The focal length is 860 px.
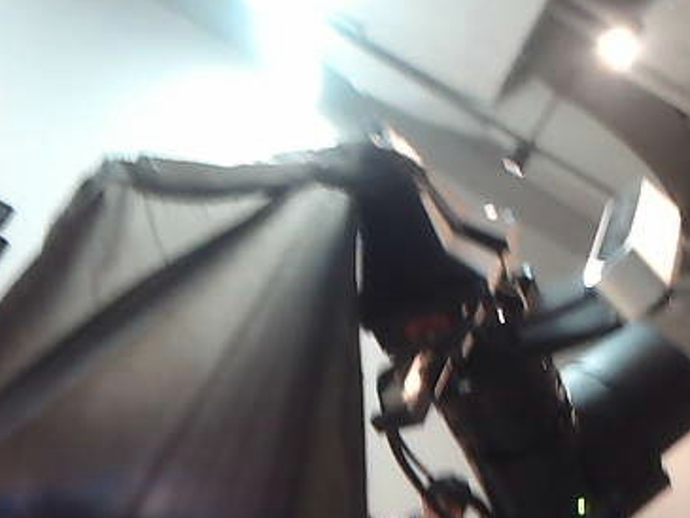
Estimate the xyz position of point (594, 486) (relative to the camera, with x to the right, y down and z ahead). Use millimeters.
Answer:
(115, 105, 388)

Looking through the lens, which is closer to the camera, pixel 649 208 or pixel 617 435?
pixel 649 208

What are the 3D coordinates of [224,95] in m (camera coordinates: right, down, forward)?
(-0.709, -0.966, 5.145)

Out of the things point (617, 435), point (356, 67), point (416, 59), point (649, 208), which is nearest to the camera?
point (649, 208)

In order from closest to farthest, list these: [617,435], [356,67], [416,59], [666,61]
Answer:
1. [617,435]
2. [666,61]
3. [416,59]
4. [356,67]

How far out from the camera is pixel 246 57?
5.17 metres

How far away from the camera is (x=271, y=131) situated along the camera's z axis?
5.16 m

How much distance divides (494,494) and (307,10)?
4140mm

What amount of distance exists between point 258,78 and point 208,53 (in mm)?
314

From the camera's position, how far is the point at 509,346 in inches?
13.97

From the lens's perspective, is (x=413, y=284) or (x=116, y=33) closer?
(x=413, y=284)

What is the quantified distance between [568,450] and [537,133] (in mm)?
4472

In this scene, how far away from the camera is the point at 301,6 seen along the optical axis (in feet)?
14.06

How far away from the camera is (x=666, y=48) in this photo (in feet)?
11.77

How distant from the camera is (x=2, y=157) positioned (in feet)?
16.35

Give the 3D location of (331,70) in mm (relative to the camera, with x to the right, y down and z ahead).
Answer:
(-78, -1143, 5227)

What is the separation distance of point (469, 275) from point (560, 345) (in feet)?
0.16

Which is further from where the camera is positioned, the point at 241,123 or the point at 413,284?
the point at 241,123

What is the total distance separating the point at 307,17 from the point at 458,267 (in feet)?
13.67

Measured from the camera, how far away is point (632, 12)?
346.2 cm

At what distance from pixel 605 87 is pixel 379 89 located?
1362mm

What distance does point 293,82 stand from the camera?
5192 millimetres

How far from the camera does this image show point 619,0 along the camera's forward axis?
346.1 centimetres
